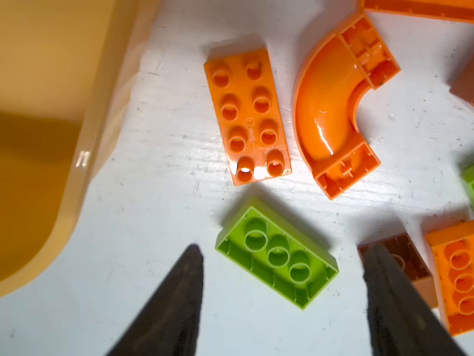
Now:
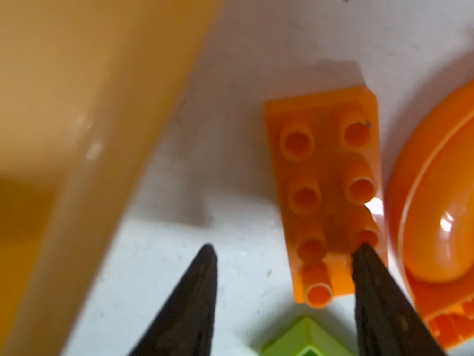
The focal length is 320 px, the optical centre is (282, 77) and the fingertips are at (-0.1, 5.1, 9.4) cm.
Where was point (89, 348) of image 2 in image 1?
[117, 233]
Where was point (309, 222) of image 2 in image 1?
[233, 129]
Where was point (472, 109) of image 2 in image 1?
[320, 45]
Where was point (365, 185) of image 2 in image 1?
[263, 102]
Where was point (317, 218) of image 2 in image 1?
[238, 126]
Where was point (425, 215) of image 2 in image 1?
[306, 116]
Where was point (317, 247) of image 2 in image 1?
[240, 144]
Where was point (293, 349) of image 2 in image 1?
[242, 212]
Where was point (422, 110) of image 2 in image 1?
[301, 53]
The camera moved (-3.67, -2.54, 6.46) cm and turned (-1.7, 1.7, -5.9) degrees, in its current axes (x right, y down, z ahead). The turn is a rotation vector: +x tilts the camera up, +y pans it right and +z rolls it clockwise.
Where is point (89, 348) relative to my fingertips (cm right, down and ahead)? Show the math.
In image 1: (117, 233)
Lens distortion: small
With the camera's turn undone = (117, 233) rotated by (1.7, -1.7, 5.9) degrees = (92, 206)
Shift in y = 206 − 348 = -142 px
Pixels from centre = 206 − 77 = 129 px
Depth = (focal length × move down − pixels from centre × move ahead) ÷ shift = (320 × (-2.54) − 129 × 6.46) ÷ (-142) = (-812.8 − 833.34) ÷ (-142) = -1646.14 ÷ (-142) = 11.6 cm
Right of the camera ≈ -7.0 cm
Down from the camera ≈ 9.2 cm
Offset = (right, down, depth) − fingertips = (-7.0, 9.2, 11.6) − (-0.1, 5.1, 9.4) = (-6.9, 4.1, 2.2) cm
Between the fingers? no
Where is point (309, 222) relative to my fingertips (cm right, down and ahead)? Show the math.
In image 1: (233, 129)
Lens distortion: small
With the camera's turn undone = (233, 129) rotated by (1.7, -1.7, 5.9) degrees = (219, 114)
Shift in y = 114 − 222 = -108 px
Pixels from centre = 114 − 77 = 37 px
Depth = (focal length × move down − pixels from centre × move ahead) ÷ shift = (320 × (-2.54) − 37 × 6.46) ÷ (-108) = (-812.8 − 239.02) ÷ (-108) = -1051.82 ÷ (-108) = 9.7 cm
Right of the camera ≈ 0.8 cm
Down from the camera ≈ 4.1 cm
Offset = (right, down, depth) − fingertips = (0.8, 4.1, 9.7) − (-0.1, 5.1, 9.4) = (0.9, -1.0, 0.3) cm
Between the fingers? maybe
